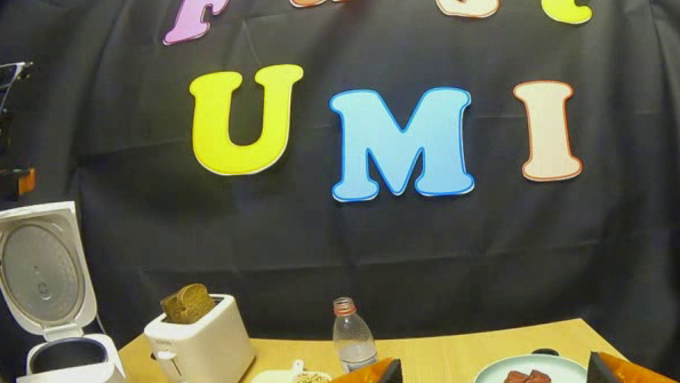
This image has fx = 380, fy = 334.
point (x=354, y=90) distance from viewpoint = 89.8 cm.
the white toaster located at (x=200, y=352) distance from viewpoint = 56.4 cm.
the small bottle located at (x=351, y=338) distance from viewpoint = 49.7 cm.
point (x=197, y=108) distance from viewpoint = 96.4 cm.
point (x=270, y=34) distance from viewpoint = 94.3 cm.
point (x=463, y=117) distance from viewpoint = 83.7 cm.
